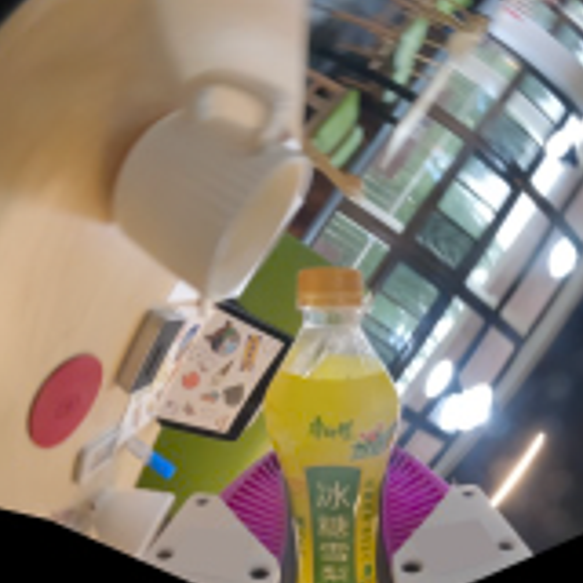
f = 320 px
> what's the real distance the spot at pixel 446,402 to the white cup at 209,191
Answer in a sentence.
Taking depth into account, the spot at pixel 446,402 and the white cup at 209,191 are 3.34 m apart.
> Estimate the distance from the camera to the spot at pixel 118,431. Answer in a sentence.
The spot at pixel 118,431 lies at roughly 0.34 m from the camera.
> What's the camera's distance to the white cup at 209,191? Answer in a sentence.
Measured from the camera, the white cup at 209,191 is 0.12 m away.
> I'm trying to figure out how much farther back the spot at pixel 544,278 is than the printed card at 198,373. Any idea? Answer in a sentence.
Taking the printed card at 198,373 as the reference, the spot at pixel 544,278 is farther away by 1.98 m.
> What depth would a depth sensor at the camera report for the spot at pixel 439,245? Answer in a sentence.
The z-distance from the camera to the spot at pixel 439,245 is 2.75 m.
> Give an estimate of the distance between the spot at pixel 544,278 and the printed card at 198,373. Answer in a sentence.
The straight-line distance between the spot at pixel 544,278 and the printed card at 198,373 is 3.37 m.
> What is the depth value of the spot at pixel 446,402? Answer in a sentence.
Along the camera's viewing axis, the spot at pixel 446,402 is 2.82 m out.
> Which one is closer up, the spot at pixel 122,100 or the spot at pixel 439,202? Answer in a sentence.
Of the spot at pixel 122,100 and the spot at pixel 439,202, the shallower in depth is the spot at pixel 122,100.
